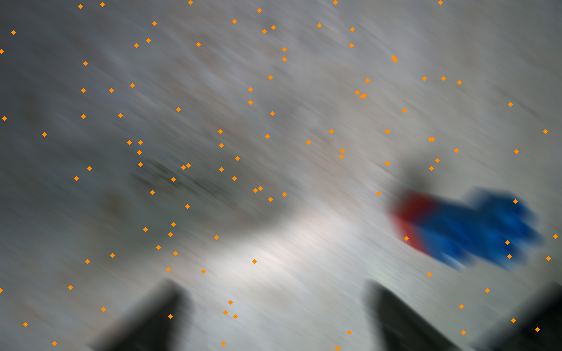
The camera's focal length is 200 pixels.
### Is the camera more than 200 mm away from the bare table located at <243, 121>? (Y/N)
N

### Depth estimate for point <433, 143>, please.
179 mm

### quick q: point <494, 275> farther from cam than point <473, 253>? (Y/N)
Y

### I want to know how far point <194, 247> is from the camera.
134 mm

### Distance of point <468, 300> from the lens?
202 mm

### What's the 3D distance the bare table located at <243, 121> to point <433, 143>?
171 mm

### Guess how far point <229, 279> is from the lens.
142 mm

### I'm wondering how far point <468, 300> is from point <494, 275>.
40 mm

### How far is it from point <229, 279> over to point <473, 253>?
173 mm

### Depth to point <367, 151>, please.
161 mm

